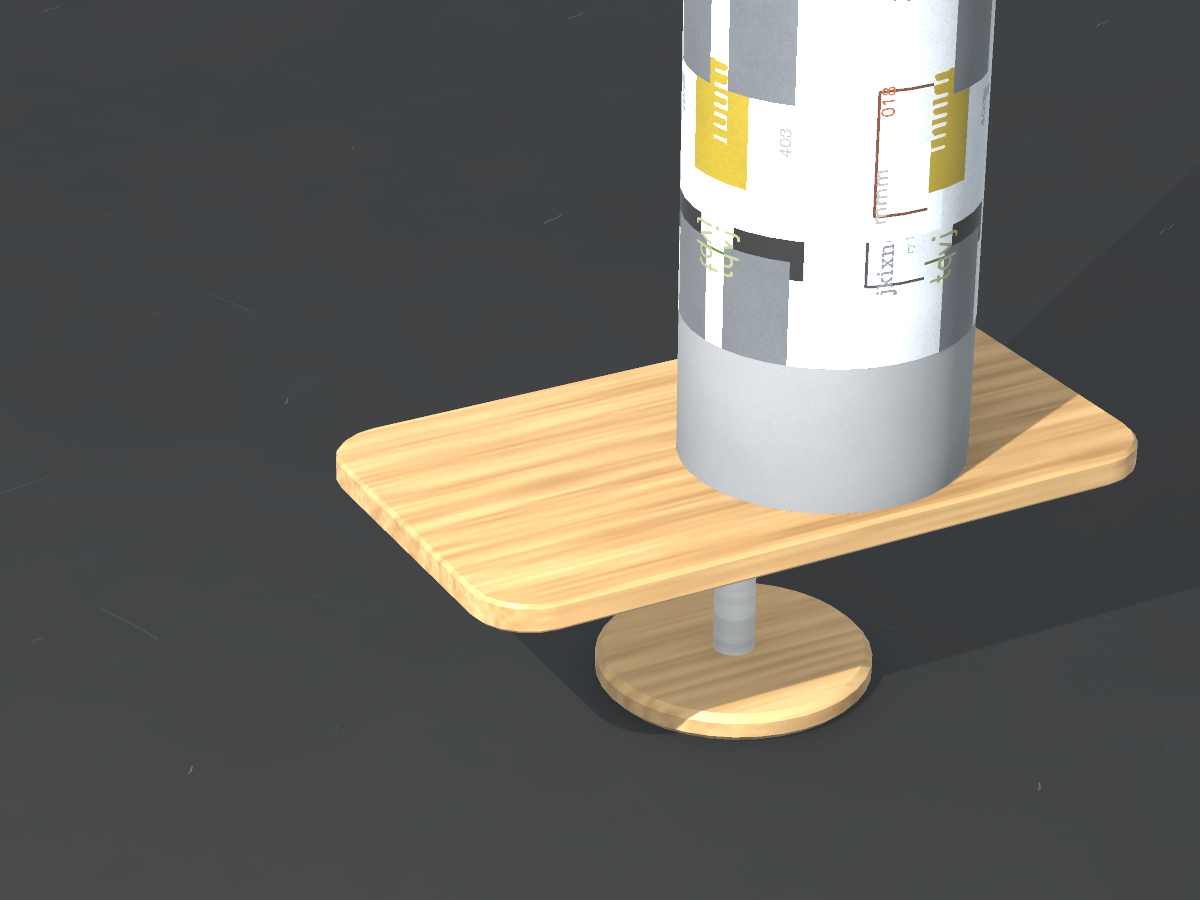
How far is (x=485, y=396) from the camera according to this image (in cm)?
105.2

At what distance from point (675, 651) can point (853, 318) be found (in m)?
0.127

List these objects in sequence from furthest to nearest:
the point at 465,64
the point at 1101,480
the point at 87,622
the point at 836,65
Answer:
the point at 465,64, the point at 87,622, the point at 1101,480, the point at 836,65

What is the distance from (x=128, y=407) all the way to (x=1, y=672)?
6.46 inches

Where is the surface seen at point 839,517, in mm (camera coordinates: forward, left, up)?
(832, -60, -17)

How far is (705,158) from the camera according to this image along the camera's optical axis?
2.658 feet

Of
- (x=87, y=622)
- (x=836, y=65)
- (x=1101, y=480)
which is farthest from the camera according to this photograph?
(x=87, y=622)

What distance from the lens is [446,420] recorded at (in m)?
0.880

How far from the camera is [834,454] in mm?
826

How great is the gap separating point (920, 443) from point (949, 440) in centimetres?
1.2

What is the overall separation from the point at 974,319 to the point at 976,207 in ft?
0.108

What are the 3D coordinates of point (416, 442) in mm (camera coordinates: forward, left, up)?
(868, 48, 2)

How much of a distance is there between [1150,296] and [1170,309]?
1.2 centimetres

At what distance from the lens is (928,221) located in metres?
0.805

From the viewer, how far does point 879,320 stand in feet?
2.661

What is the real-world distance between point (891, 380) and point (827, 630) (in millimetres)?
107

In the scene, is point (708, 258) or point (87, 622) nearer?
point (708, 258)

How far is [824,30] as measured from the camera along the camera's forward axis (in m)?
0.777

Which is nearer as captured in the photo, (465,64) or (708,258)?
(708,258)

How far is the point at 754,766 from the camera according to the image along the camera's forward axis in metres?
0.857

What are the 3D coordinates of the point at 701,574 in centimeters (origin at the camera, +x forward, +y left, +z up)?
(81.0, -2.5, -3.0)

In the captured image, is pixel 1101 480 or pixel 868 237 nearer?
pixel 868 237

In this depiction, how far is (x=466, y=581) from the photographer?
31.56 inches
